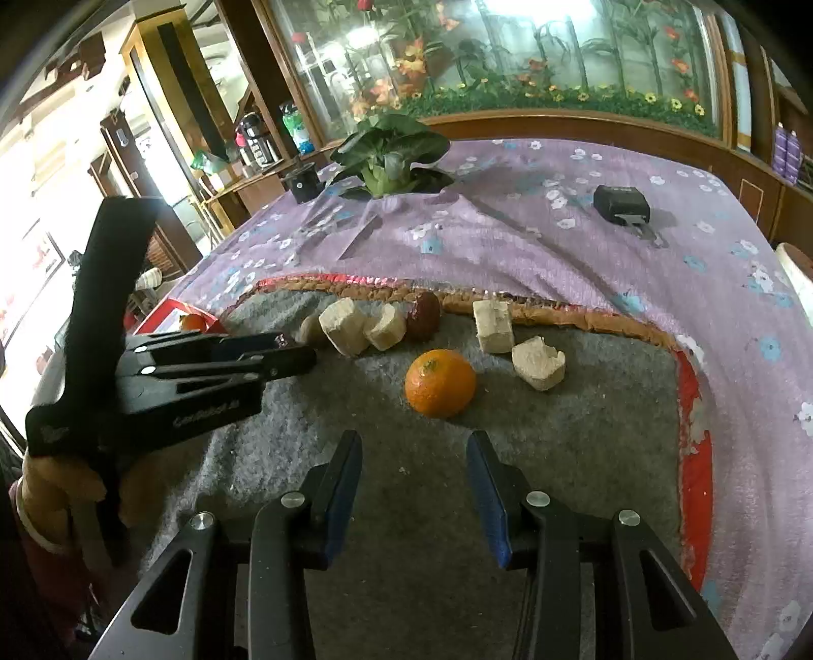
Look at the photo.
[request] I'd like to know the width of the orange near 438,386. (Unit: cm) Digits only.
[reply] 3.2
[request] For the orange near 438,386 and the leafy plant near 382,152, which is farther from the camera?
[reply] leafy plant
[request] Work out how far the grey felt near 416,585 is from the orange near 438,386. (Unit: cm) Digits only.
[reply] 8.7
